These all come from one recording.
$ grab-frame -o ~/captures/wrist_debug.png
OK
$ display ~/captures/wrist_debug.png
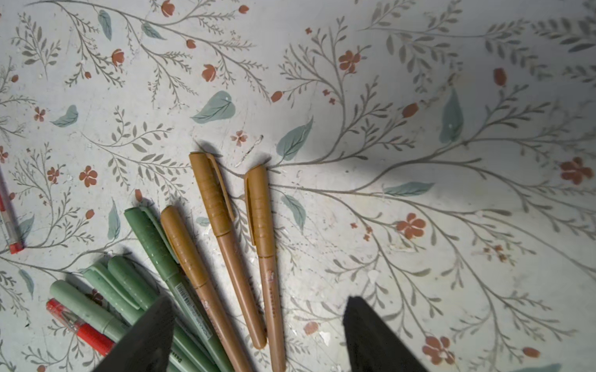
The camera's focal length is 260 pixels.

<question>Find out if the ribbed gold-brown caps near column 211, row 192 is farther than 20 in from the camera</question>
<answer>no</answer>
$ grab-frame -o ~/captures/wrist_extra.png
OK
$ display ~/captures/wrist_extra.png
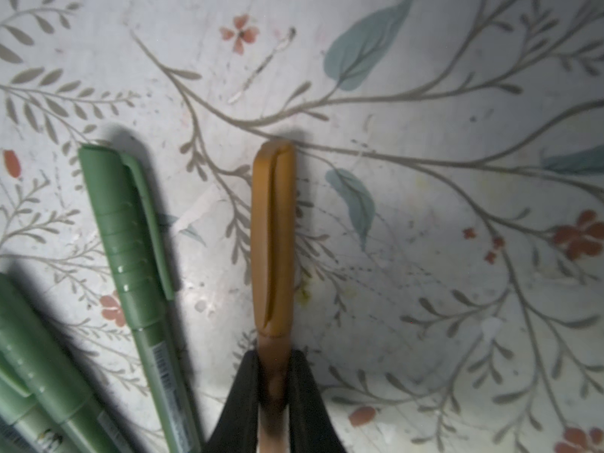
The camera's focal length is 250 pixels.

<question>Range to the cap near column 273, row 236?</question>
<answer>3.0 in</answer>
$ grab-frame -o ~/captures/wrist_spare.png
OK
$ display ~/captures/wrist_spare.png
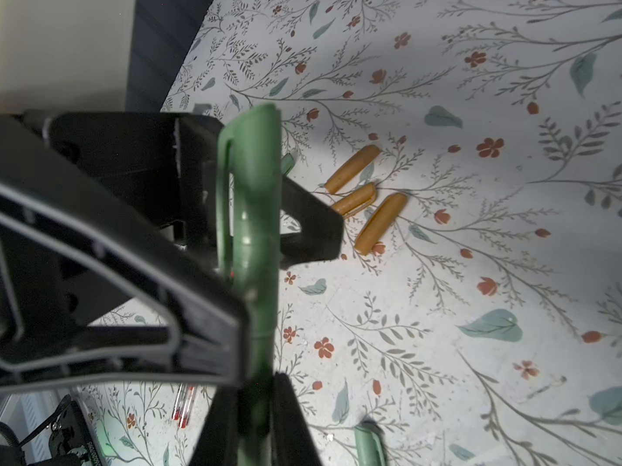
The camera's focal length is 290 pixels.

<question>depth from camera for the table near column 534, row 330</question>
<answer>8.5 in</answer>
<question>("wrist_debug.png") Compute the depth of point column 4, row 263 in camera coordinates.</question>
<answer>8.4 in</answer>
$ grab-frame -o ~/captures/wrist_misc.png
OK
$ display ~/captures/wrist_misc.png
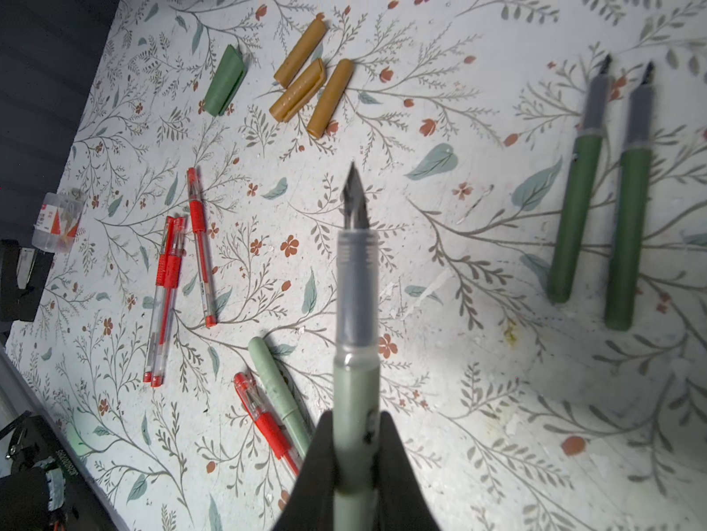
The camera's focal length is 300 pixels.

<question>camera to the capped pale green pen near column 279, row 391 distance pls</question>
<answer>8.2 in</answer>
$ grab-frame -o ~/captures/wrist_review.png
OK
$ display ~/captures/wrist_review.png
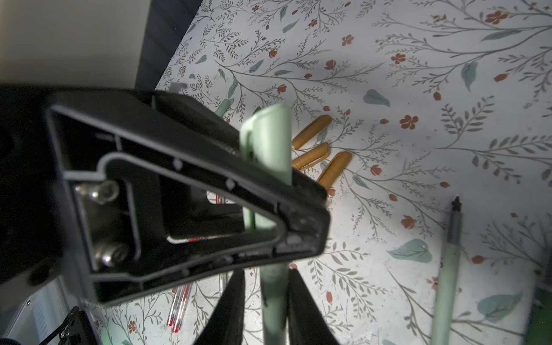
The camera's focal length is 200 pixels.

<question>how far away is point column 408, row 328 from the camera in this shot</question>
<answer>7.0 in</answer>
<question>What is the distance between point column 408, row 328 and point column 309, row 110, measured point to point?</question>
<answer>9.5 in</answer>
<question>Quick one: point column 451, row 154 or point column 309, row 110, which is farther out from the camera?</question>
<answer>point column 309, row 110</answer>
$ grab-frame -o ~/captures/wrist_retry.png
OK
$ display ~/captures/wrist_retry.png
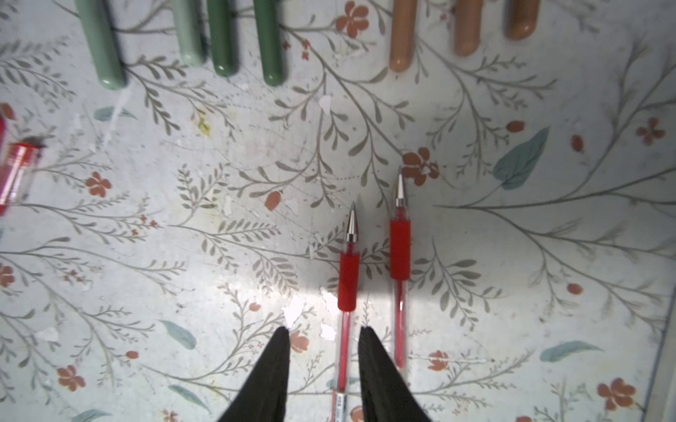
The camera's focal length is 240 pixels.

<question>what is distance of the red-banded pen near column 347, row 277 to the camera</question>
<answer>5.0 in</answer>
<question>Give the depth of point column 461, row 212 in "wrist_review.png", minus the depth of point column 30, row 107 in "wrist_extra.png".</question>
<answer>4.2 in</answer>
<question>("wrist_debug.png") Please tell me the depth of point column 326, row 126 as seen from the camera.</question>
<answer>7.0 in</answer>
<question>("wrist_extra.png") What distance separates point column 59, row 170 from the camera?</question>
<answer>3.3 in</answer>
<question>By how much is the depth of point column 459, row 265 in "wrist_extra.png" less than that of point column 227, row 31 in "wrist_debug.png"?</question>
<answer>3.2 in</answer>
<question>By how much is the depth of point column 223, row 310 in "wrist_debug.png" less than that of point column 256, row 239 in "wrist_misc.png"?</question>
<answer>2.4 in</answer>
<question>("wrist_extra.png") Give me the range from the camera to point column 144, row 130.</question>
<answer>3.2 in</answer>
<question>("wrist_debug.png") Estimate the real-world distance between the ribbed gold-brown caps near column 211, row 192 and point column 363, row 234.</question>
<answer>4.2 in</answer>
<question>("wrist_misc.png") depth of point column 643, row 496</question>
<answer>5.0 in</answer>
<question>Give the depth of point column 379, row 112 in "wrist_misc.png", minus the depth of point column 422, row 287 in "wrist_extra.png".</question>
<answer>4.9 in</answer>
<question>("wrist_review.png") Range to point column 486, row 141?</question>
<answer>7.6 in</answer>
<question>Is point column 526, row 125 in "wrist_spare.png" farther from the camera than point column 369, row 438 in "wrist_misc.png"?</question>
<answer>yes</answer>
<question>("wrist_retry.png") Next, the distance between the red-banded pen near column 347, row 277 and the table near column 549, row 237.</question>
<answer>4.3 in</answer>
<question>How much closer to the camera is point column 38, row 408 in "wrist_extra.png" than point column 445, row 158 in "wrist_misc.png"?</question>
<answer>4.0 in</answer>
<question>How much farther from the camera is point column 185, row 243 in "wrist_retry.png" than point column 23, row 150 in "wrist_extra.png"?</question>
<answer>2.2 in</answer>
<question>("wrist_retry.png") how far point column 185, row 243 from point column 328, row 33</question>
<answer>5.2 in</answer>
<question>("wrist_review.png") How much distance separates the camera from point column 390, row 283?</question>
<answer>7.5 in</answer>
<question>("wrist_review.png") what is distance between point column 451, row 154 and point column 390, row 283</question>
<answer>5.2 in</answer>
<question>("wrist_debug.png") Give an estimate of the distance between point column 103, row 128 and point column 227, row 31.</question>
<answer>4.8 in</answer>
